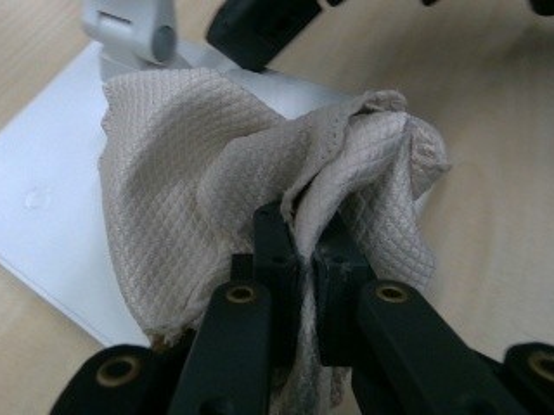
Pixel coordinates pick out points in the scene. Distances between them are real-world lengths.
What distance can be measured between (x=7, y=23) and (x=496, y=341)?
308 mm

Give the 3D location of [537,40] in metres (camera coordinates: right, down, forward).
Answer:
(0.122, -0.078, 0.180)

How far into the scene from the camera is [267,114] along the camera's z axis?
10.8cm

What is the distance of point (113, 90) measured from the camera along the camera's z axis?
4.53 inches

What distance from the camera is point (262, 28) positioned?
0.458 feet

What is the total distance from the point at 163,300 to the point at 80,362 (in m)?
0.06

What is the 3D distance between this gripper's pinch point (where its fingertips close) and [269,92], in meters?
0.07

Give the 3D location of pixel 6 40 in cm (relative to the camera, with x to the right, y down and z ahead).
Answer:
(-16.6, -10.2, 22.2)

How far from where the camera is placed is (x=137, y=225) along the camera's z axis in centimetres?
9.8

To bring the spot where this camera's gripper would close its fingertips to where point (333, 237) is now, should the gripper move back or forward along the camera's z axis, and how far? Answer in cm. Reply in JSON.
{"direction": "back", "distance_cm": 3.0}

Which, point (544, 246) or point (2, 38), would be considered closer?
point (544, 246)

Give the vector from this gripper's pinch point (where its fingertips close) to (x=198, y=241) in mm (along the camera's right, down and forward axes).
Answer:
(-27, 2, -12)

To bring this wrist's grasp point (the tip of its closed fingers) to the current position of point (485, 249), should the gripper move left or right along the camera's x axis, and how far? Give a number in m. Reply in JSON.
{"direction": "right", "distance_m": 0.067}

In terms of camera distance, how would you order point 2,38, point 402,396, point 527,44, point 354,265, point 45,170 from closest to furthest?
point 402,396 → point 354,265 → point 45,170 → point 527,44 → point 2,38

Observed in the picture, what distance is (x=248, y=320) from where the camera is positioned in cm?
6.2

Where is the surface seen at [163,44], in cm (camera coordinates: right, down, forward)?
(-4.3, -6.2, 14.1)

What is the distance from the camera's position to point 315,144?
0.290ft

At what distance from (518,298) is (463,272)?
1.8cm

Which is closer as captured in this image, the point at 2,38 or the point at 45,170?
the point at 45,170

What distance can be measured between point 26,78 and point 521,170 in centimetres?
24.6

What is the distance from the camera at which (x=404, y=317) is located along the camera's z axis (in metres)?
0.06

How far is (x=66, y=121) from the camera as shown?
0.16 meters

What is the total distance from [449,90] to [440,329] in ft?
0.46

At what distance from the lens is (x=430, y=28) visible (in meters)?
0.19

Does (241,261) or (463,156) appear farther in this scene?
(463,156)

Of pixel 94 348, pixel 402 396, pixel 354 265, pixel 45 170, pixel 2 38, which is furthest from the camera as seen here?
pixel 2 38

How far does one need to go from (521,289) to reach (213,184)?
10.5 cm
